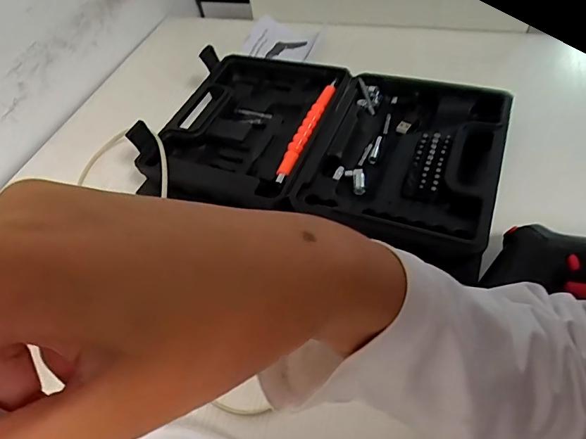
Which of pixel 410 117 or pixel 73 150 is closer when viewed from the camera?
pixel 410 117

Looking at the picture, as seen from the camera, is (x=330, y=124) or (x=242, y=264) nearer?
(x=242, y=264)

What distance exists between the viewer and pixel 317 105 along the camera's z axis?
0.46 metres

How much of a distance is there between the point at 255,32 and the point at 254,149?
280mm

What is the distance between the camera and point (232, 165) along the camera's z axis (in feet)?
1.43

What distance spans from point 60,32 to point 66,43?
15mm

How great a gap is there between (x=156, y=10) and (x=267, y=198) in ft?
1.65

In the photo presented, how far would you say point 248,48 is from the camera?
0.66 m

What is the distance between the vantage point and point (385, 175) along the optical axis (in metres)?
0.40

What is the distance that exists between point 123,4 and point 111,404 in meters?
0.68

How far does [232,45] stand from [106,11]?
7.26 inches

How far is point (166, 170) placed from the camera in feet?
1.35

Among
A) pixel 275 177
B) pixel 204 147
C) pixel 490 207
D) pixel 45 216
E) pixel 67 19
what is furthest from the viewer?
pixel 67 19

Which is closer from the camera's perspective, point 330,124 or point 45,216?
point 45,216

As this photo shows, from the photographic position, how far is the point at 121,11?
2.063 feet

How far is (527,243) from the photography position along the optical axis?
323 mm

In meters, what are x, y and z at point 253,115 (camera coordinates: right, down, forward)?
(-0.046, -0.120, 0.490)

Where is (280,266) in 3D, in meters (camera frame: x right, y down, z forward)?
(-0.003, 0.013, 0.116)

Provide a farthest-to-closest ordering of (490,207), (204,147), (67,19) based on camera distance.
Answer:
(67,19), (204,147), (490,207)

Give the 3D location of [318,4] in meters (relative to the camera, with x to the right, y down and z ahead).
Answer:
(0.037, -0.322, 0.633)

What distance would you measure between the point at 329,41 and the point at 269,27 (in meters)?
0.19

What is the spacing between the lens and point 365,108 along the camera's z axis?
18.43 inches

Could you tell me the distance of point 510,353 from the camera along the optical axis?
0.18 m
